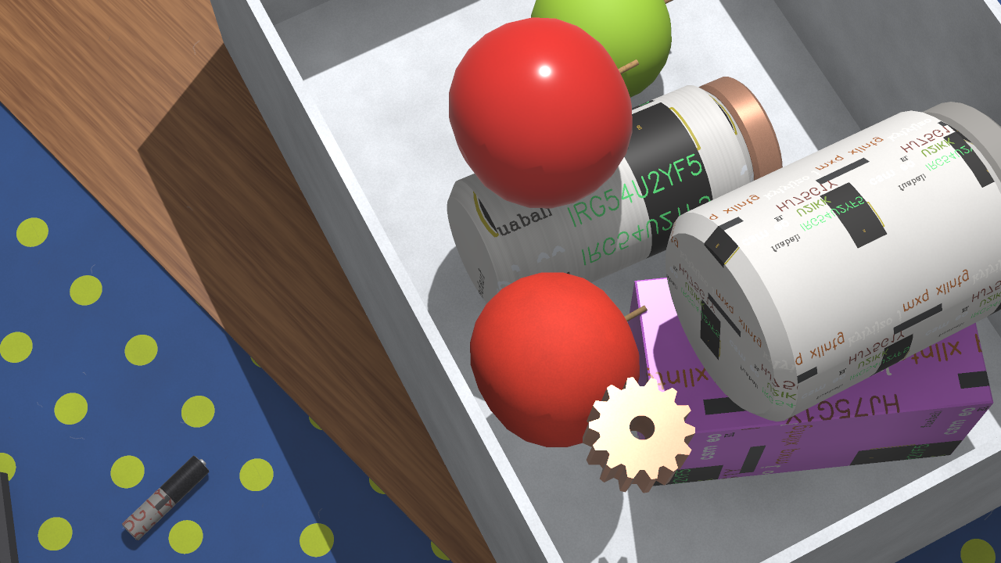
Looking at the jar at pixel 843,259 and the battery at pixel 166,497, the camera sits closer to the jar.
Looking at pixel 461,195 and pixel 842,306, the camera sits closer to pixel 842,306.
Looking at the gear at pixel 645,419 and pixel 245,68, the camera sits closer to the gear at pixel 645,419.
